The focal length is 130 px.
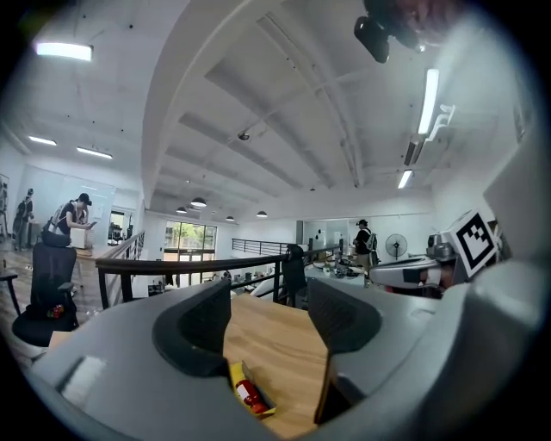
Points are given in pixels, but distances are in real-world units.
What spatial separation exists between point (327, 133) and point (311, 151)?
2.754 ft

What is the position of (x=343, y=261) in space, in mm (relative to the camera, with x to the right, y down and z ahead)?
(1152, 692, 1866)

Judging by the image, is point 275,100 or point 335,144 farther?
point 335,144

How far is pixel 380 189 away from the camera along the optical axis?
4.515 m

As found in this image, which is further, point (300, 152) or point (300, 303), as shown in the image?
point (300, 152)

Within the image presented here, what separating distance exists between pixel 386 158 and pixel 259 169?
4.401m

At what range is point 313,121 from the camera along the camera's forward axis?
241.1 centimetres

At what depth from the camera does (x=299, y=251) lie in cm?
144.3

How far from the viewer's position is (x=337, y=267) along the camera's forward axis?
65.35 inches

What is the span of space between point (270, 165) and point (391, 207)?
5.168 metres

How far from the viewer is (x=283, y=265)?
1.240 metres

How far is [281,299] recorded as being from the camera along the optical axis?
59.34 inches

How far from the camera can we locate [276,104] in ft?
6.871

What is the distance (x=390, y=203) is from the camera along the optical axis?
422.3 centimetres

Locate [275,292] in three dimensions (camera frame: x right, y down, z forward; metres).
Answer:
(0.048, 0.895, 1.437)

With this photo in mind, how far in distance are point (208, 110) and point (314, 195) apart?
5537mm

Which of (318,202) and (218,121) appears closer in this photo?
(218,121)
